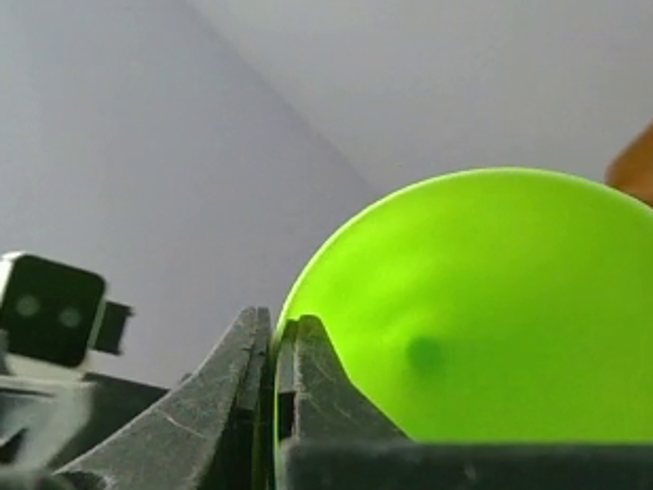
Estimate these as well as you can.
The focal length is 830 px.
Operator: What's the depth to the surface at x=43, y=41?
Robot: 0.95 m
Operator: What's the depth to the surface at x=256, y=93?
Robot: 1.05 m
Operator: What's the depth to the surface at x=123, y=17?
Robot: 1.00 m
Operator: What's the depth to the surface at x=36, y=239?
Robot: 0.89 m
